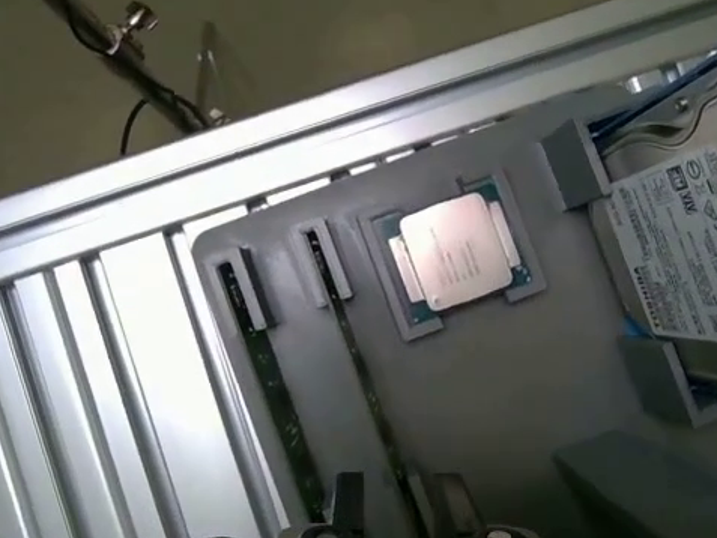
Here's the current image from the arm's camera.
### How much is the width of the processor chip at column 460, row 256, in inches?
Close to 1.5 inches.

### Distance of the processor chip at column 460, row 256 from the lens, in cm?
Around 24.6 centimeters.

